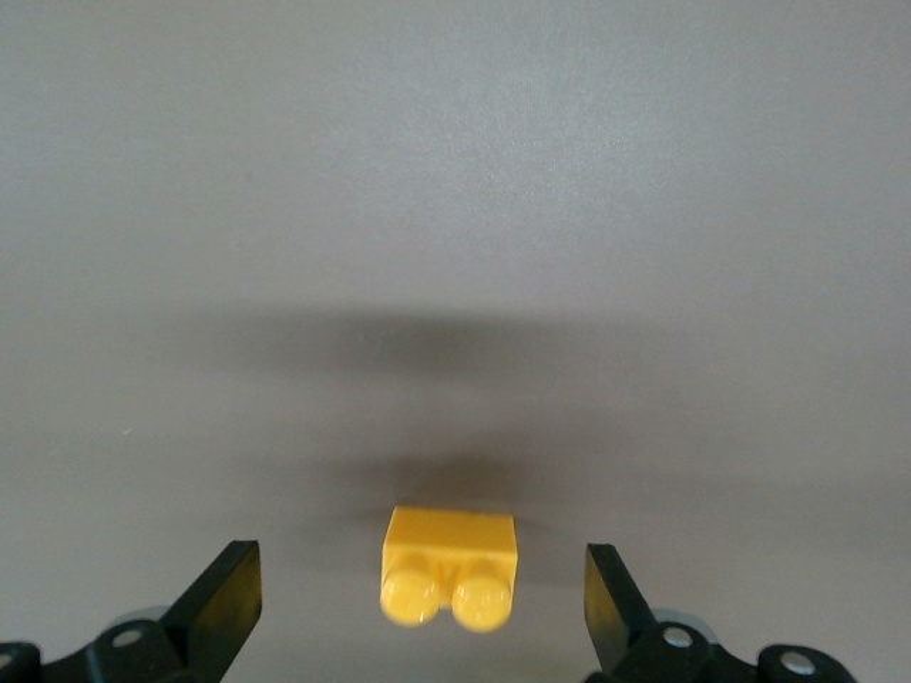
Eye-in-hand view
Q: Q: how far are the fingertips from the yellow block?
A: 9.2 cm.
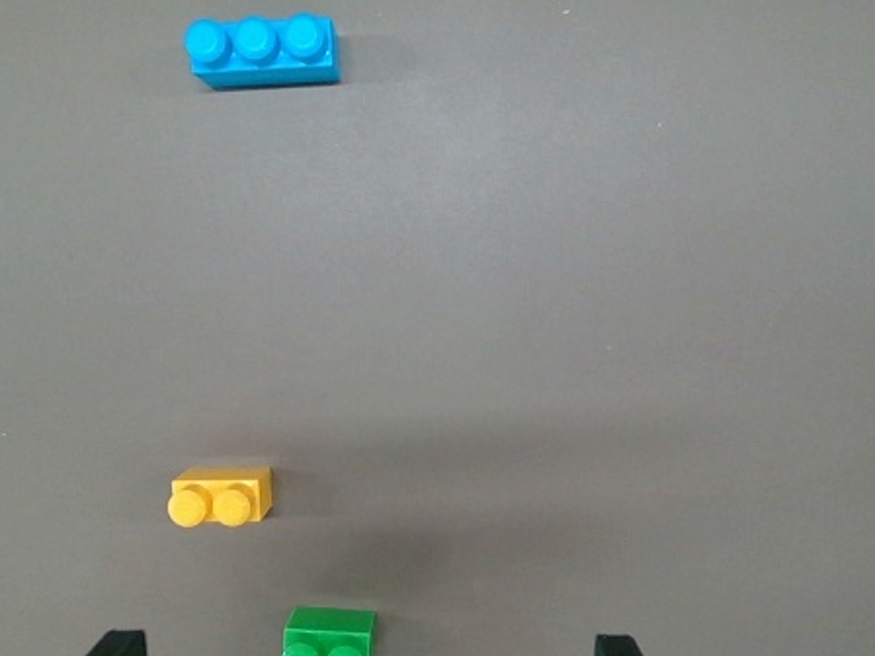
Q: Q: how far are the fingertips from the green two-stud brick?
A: 40.2 cm.
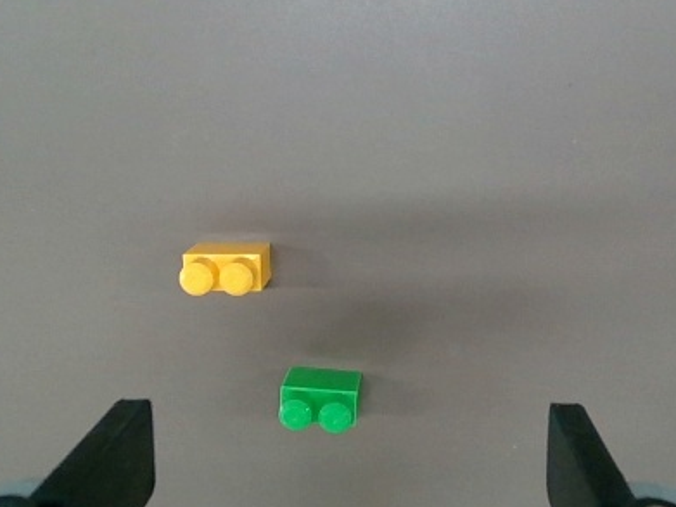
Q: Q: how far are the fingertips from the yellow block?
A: 38.1 cm.
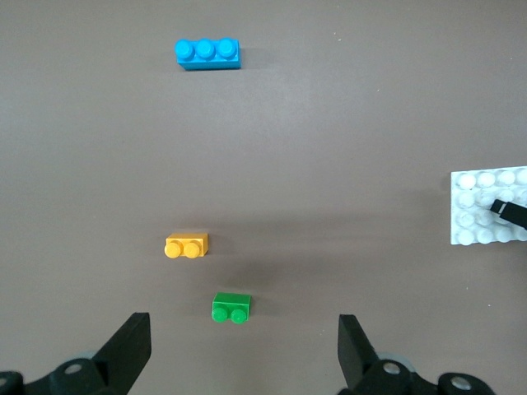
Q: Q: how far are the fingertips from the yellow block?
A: 38.5 cm.
